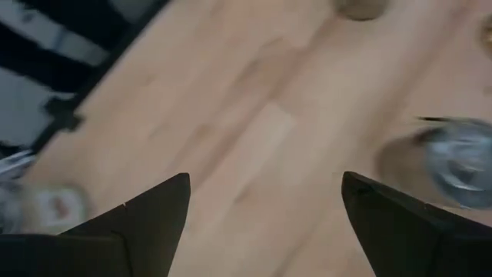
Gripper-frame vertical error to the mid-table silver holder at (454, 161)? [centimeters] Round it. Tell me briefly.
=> The gripper should go 3 centimeters down.
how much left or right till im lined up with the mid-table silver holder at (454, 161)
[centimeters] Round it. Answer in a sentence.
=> The off-center distance of the mid-table silver holder at (454, 161) from the gripper centerline is 16 centimeters right.
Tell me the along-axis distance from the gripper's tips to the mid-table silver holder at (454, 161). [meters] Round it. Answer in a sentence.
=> The mid-table silver holder at (454, 161) lies ahead of the gripper tips, along the gripper axis, by 0.09 meters.
